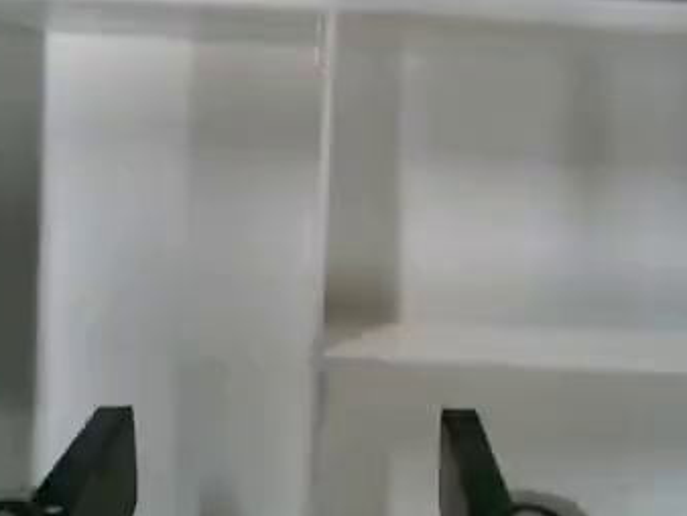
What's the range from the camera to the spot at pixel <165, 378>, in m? Roughly 0.192 metres.
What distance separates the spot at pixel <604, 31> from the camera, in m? Roughly 0.156 metres.
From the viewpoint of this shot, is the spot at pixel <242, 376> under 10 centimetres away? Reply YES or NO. NO.
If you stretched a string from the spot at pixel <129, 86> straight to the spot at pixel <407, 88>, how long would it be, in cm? Roughly 6.6 centimetres.
